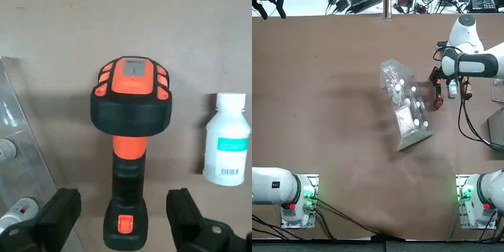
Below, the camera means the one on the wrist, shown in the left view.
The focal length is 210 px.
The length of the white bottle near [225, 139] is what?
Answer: about 0.099 meters
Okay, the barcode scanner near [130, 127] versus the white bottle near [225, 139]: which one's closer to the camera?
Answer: the barcode scanner
